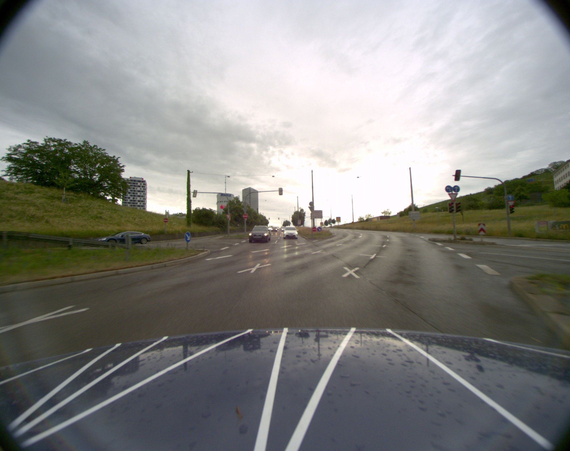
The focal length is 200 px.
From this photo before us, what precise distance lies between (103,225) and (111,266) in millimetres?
20499

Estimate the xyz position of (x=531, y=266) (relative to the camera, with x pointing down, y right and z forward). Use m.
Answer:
(1.48, 9.40, 7.68)

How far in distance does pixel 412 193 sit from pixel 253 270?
1527 inches

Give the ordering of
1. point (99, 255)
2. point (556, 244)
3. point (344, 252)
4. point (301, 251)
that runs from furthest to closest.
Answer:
point (556, 244) → point (301, 251) → point (344, 252) → point (99, 255)

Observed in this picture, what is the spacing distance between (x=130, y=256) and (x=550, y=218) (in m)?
54.2

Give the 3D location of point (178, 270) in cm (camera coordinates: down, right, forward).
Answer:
(171, -432, 806)

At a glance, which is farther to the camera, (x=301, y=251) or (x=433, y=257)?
(x=301, y=251)

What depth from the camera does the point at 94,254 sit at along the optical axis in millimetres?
8762

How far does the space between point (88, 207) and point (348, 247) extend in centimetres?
3268

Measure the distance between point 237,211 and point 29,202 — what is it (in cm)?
4298

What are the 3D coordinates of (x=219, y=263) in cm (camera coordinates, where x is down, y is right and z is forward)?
(165, -304, 918)

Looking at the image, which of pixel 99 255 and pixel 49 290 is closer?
pixel 49 290

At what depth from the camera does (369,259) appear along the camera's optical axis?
10.4 meters

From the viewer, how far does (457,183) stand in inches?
767

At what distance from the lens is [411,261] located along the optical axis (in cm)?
927

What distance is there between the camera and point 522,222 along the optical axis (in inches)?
1264

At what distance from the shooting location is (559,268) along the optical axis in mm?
7309

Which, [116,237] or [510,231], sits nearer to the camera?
[116,237]

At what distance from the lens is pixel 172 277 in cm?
693

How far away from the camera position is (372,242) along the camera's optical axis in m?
20.4

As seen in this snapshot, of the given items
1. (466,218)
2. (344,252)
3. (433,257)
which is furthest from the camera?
(466,218)

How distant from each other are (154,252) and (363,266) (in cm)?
1027

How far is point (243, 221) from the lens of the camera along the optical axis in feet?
219
